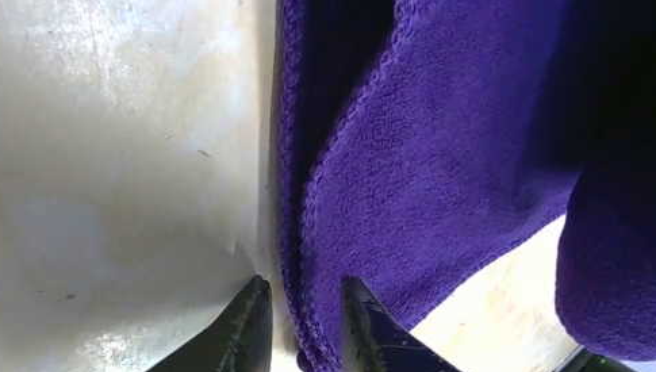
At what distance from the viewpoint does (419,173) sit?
0.161m

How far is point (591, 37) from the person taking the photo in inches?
7.24

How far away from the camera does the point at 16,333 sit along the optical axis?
10.3cm

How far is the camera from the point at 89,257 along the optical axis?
108 mm

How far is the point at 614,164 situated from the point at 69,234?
0.551ft

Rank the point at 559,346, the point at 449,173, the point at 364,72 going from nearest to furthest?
1. the point at 364,72
2. the point at 449,173
3. the point at 559,346

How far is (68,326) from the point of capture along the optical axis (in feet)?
0.366

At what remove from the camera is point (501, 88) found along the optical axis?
6.66 inches

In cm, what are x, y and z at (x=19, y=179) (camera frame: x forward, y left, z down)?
(9.1, 4.9, -0.1)

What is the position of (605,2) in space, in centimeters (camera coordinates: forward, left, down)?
(17.7, -8.2, -5.4)

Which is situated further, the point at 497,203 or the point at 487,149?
the point at 497,203

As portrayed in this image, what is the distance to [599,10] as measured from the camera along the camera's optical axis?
0.178 m

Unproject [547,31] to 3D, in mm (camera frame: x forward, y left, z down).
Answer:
(170, -62, -43)

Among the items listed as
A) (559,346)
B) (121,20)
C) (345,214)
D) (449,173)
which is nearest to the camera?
(121,20)

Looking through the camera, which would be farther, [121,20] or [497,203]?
[497,203]

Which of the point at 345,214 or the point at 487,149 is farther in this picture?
the point at 487,149

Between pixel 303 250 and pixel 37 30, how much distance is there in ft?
0.248

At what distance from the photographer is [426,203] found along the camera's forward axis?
17.2 cm

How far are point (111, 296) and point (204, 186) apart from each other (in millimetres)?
29

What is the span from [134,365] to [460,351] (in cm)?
20.5

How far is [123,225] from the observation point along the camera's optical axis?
110mm

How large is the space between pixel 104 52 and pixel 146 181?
2.7cm

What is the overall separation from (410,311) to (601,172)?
0.079 metres
